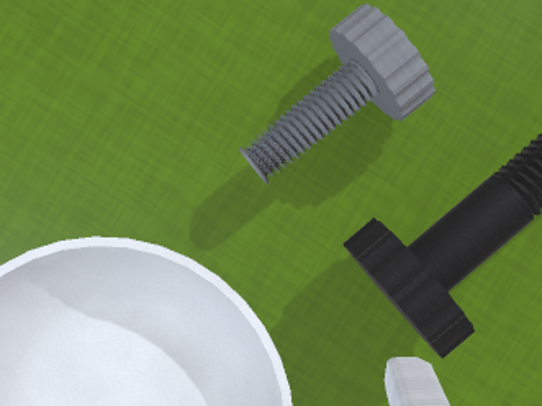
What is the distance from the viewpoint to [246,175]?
0.240 m

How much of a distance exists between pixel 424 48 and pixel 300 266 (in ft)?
0.298

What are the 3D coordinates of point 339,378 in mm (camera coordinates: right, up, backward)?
(25, -64, -242)

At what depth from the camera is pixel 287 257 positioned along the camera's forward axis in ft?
0.791

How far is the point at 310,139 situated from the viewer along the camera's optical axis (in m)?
0.218

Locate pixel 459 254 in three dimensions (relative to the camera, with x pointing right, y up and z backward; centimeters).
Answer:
(5.9, -1.6, -20.8)

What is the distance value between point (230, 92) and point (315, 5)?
0.144ft

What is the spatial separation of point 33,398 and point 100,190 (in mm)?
79

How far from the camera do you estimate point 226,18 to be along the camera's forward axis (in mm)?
238

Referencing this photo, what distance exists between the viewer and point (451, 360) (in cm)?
24.2

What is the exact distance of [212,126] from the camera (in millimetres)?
240

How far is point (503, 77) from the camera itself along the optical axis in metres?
0.239

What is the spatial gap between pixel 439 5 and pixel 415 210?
74mm

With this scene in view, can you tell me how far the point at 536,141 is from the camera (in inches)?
8.45

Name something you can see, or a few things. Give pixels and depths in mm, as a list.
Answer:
- bolt (364, 77): 215 mm
